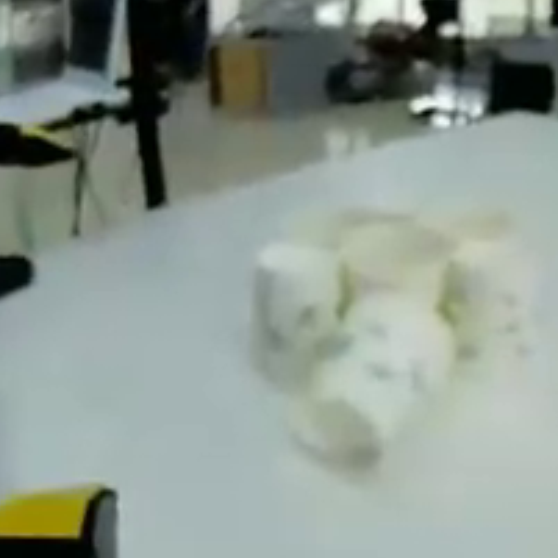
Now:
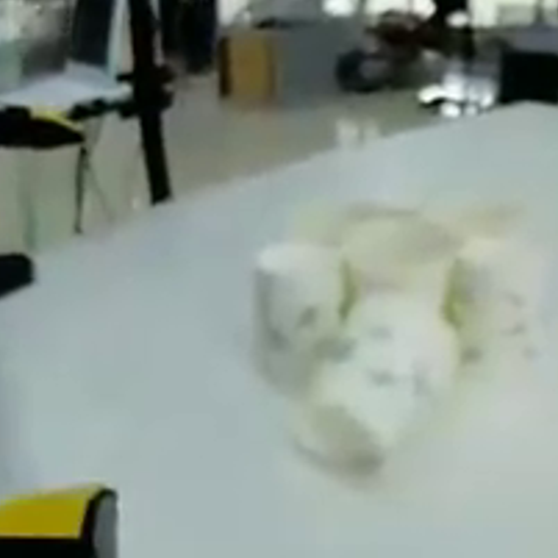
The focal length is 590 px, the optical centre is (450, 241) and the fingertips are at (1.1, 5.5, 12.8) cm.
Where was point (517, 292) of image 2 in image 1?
[511, 293]
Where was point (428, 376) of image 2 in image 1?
[425, 373]
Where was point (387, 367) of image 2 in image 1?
[385, 363]
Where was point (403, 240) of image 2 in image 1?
[400, 242]
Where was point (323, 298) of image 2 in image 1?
[321, 298]
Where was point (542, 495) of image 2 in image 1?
[537, 488]
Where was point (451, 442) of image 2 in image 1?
[446, 440]
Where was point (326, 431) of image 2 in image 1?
[325, 425]
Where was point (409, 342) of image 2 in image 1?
[405, 341]
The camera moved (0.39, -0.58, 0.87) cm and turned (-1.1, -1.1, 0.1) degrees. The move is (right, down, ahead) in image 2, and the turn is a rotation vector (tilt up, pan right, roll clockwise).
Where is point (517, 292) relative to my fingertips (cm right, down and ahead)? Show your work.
In image 1: (511, 293)
Lens distortion: too large to triangulate
Depth ≈ 34.3 cm
Right of the camera = (x - centre x) * depth / focal length = (517 - 450) * 34.3 / 590 = 3.9 cm
Down from the camera = (y - centre y) * depth / focal length = (292 - 241) * 34.3 / 590 = 3.0 cm
From the fingertips = (right, down, depth) - fingertips = (3.9, 3.0, 34.3) - (1.1, 5.5, 12.8) = (2.8, -2.5, 21.5) cm
Between the fingers? no
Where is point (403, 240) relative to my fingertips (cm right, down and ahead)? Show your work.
In image 1: (400, 242)
Lens distortion: small
Corrected for the turn = (400, 242) rotated by (1.1, 1.1, -0.1) degrees = (411, 231)
Parallax in y = 231 - 240 = -9 px, too small to triangulate
Depth ≈ 37.4 cm
Right of the camera = (x - centre x) * depth / focal length = (403 - 450) * 37.4 / 590 = -3.0 cm
Down from the camera = (y - centre y) * depth / focal length = (240 - 241) * 37.4 / 590 = -0.1 cm
From the fingertips = (right, down, depth) - fingertips = (-3.0, -0.1, 37.4) - (1.1, 5.5, 12.8) = (-4.1, -5.6, 24.6) cm
Between the fingers? no
